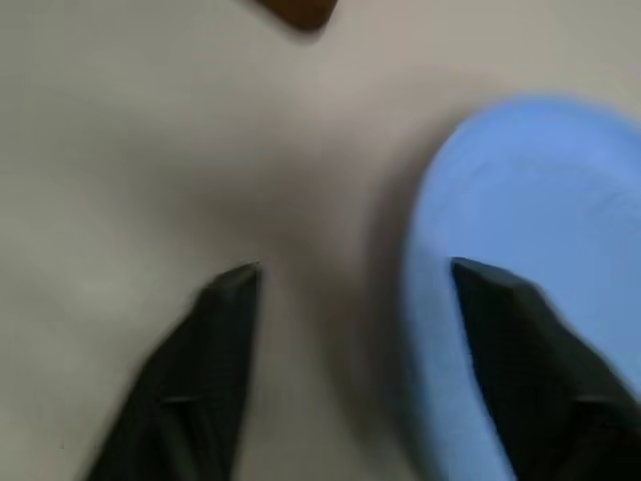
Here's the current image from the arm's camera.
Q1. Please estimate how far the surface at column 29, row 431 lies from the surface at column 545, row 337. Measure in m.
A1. roughly 0.114m

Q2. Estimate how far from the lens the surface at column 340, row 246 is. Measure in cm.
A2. roughly 13.6cm

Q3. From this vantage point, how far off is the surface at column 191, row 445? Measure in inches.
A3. roughly 2.5in

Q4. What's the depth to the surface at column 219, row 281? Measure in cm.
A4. roughly 8.7cm

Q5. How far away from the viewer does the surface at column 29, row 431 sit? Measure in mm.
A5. roughly 93mm

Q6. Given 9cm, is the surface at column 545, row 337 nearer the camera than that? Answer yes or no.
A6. yes

